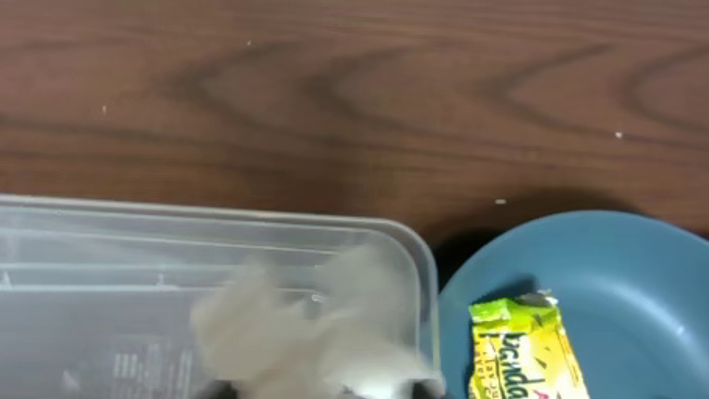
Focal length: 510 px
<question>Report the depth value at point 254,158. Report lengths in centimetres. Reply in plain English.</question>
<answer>Maybe 30.8 cm.</answer>
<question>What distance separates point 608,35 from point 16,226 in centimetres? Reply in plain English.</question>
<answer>Close to 39.7 cm.</answer>
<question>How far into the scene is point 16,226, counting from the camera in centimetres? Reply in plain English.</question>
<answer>It's roughly 26.0 cm from the lens.</answer>
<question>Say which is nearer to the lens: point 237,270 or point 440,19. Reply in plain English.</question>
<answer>Point 237,270 sits closer.</answer>
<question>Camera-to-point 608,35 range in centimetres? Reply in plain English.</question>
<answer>Roughly 37.0 cm.</answer>
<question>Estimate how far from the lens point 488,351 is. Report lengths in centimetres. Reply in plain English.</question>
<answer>About 26.0 cm from the camera.</answer>
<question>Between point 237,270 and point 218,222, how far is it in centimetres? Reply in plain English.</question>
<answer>Just about 3.1 cm.</answer>
